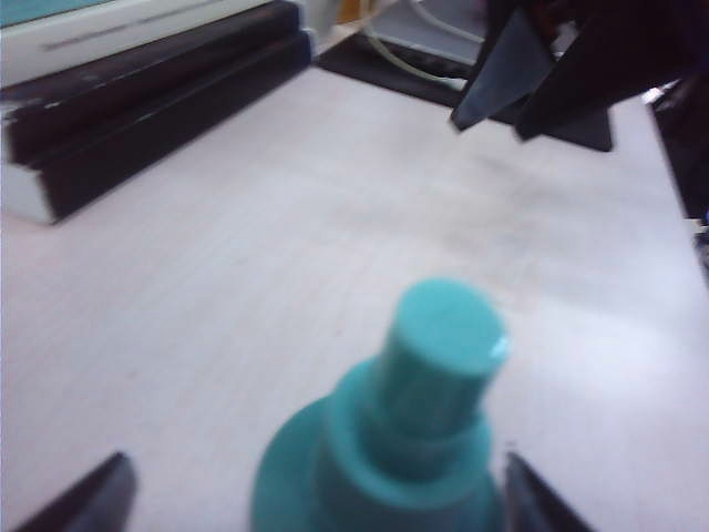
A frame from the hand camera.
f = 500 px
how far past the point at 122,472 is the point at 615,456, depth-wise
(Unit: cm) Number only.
9.6
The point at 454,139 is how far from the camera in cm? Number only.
37.7
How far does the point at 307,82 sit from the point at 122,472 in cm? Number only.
37.2
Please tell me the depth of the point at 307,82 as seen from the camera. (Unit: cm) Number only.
41.2
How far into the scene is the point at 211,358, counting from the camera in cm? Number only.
18.9
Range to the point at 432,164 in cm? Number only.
34.0
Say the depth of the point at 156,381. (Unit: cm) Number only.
17.8
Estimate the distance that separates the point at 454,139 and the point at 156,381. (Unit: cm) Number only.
28.0
